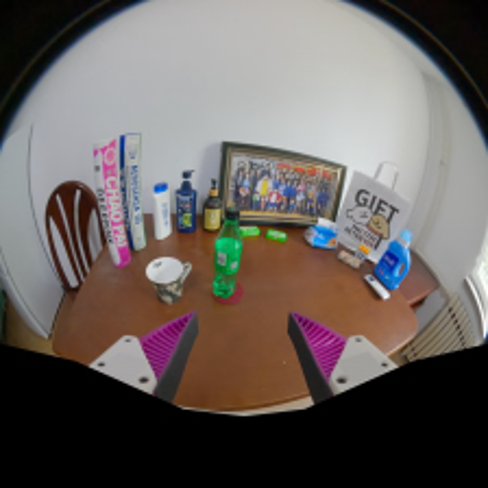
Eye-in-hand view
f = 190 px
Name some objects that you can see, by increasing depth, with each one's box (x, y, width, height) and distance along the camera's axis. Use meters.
- pink and white box: [94, 137, 37, 131]; 0.329 m
- green plastic bottle: [213, 207, 31, 91]; 0.401 m
- white patterned mug: [146, 257, 46, 48]; 0.469 m
- red round coaster: [211, 283, 33, 22]; 0.526 m
- blue detergent bottle: [375, 229, 37, 61]; 0.588 m
- white shampoo bottle: [152, 183, 20, 57]; 0.588 m
- white remote control: [364, 274, 26, 27]; 0.628 m
- dark blue pump bottle: [176, 170, 20, 63]; 0.649 m
- white gift bag: [338, 163, 72, 98]; 0.698 m
- blue tissue pack: [305, 218, 33, 30]; 0.771 m
- green plastic bottle: [266, 229, 22, 13]; 0.782 m
- framed group photo: [220, 142, 126, 85]; 0.803 m

